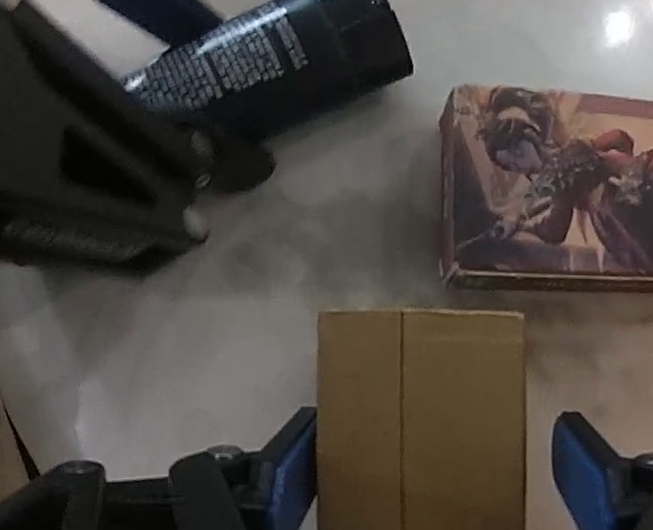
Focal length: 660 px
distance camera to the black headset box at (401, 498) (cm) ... not in view
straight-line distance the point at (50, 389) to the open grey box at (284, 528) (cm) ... no open grey box visible
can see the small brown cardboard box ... yes
